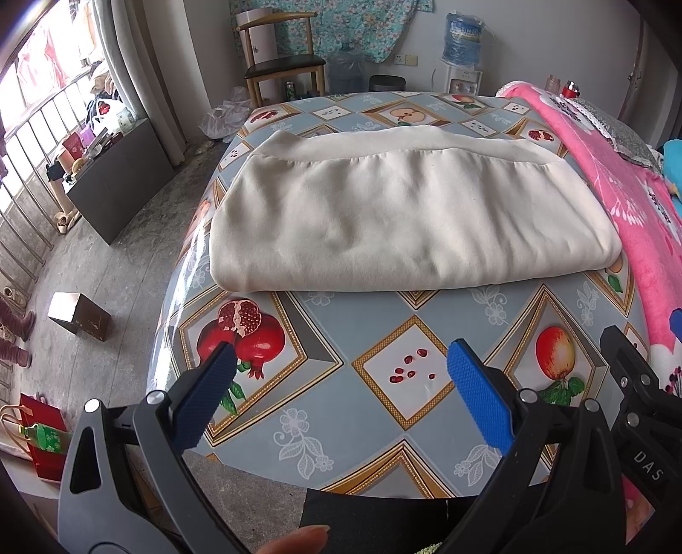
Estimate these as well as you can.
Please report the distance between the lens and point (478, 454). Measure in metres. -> 0.144 m, roughly.
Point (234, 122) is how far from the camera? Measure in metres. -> It's 1.277 m away.
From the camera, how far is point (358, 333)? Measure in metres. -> Estimated at 0.208 m.
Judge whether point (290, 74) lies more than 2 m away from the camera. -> nope
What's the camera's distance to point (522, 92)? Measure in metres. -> About 0.513 m from the camera.
